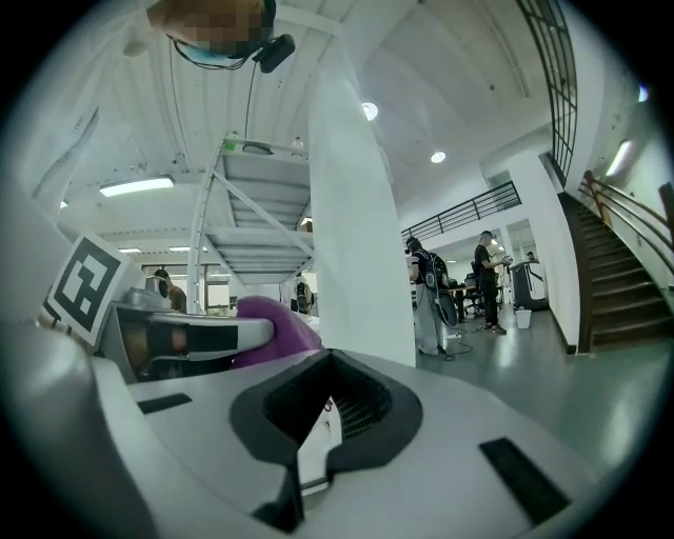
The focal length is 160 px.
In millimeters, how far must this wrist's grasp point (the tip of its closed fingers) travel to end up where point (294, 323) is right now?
56

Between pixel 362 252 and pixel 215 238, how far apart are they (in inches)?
23.87

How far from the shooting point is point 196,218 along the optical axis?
44.1 cm

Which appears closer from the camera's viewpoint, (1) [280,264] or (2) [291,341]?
(2) [291,341]

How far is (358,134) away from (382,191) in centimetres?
30.0

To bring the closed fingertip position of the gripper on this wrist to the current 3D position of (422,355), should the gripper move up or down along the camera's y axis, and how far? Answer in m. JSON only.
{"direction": "down", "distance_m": 1.016}

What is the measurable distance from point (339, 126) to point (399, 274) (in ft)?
2.020

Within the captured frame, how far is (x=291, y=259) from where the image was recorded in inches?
42.88

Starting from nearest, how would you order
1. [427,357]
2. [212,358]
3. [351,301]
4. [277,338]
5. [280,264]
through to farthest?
[212,358] → [277,338] → [351,301] → [280,264] → [427,357]

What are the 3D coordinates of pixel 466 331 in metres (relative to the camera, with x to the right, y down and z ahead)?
(2.209, 1.010, 2.118)

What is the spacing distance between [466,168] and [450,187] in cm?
82.8

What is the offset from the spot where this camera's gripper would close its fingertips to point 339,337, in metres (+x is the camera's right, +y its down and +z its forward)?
(0.022, 0.134, 0.319)

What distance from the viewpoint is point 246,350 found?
0.389ft

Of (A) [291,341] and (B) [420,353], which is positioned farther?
(B) [420,353]

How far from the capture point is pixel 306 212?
1174 millimetres

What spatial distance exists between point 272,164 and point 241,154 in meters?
0.164

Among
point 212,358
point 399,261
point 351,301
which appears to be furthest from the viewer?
point 399,261

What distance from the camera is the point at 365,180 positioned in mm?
497

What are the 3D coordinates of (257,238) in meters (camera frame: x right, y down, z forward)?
(-0.339, -0.144, 0.653)

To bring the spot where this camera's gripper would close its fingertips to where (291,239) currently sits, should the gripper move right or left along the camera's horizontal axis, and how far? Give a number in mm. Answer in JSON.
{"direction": "left", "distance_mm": 164}

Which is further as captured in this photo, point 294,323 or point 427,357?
point 427,357

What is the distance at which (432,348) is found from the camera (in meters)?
1.669

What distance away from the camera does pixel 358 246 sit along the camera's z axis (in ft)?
1.409

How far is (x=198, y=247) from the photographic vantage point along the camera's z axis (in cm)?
44.4

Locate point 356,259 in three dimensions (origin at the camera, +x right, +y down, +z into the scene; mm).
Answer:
(59, -31, 419)

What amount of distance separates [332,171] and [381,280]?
1.217 ft

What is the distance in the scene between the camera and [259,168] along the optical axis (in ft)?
2.367
